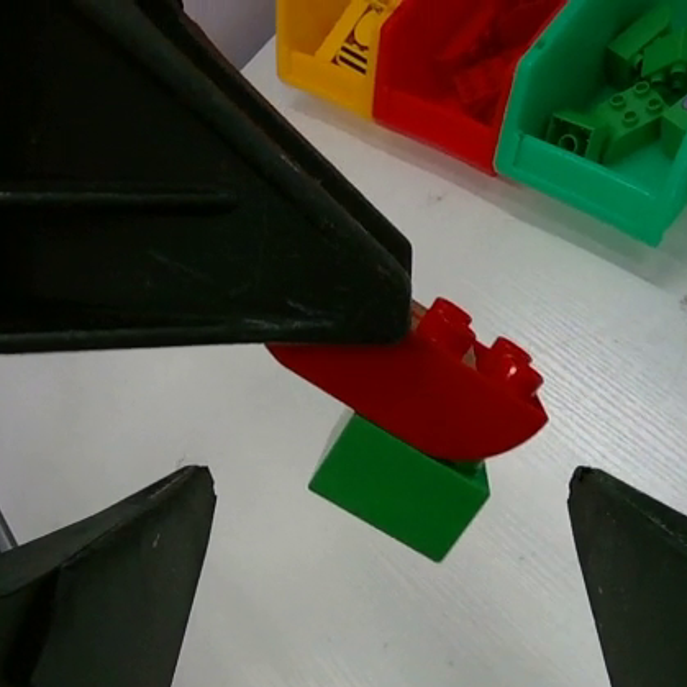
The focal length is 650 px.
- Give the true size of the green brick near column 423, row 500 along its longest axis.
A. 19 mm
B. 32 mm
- B
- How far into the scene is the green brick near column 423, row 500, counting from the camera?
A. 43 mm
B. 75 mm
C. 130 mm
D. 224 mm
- C
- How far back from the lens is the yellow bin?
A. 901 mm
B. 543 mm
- B
